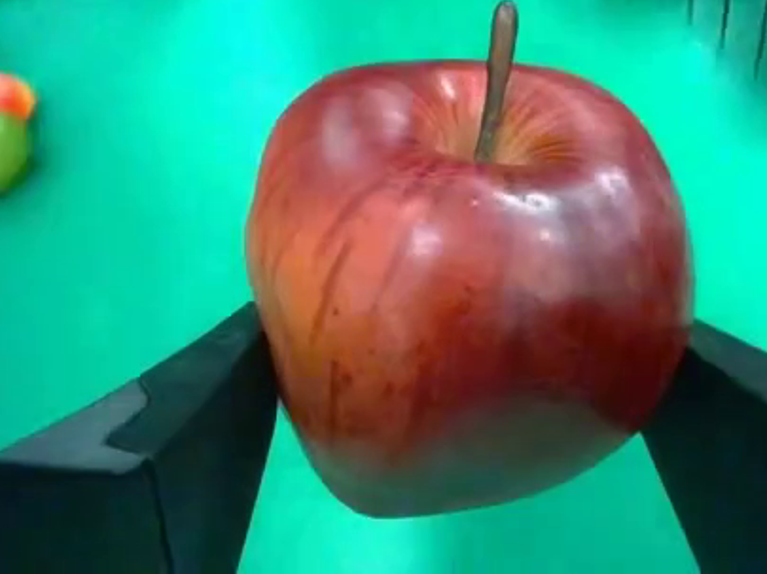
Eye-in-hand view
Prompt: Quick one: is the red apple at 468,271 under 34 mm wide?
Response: no

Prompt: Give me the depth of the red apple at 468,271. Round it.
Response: 7 cm

